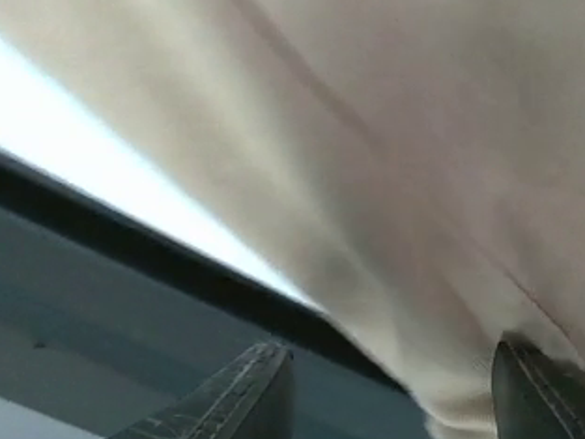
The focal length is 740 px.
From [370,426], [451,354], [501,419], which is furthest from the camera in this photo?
[370,426]

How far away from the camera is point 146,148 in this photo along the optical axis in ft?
0.505

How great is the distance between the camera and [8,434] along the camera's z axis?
34.9 centimetres

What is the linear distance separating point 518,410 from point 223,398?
49mm

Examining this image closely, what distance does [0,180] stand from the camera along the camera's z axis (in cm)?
19.0

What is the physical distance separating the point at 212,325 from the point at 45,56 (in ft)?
0.318

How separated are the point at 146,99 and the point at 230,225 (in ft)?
0.107

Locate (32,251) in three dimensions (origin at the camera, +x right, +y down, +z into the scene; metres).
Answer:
(-0.070, 0.009, 0.211)

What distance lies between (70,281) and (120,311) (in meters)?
0.017

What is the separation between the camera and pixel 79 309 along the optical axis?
0.752ft

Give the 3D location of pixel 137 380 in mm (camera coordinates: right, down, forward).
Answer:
(-52, 55, 259)

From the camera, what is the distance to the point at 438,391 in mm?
173

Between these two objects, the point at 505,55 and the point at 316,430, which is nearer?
the point at 505,55

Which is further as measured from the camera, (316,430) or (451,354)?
(316,430)

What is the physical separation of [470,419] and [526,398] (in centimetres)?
7.2

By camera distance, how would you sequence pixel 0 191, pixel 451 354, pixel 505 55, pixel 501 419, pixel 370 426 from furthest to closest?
pixel 370 426 > pixel 0 191 > pixel 451 354 > pixel 501 419 > pixel 505 55

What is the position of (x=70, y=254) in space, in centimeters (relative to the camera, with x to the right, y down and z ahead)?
(-5.9, 1.0, 20.7)

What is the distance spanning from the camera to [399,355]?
0.172 meters

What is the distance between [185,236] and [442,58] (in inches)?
3.44

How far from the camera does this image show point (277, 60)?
0.414 ft

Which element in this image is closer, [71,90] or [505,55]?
[505,55]

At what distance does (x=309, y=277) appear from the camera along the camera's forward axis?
0.540 ft

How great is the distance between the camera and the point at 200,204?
0.160 m
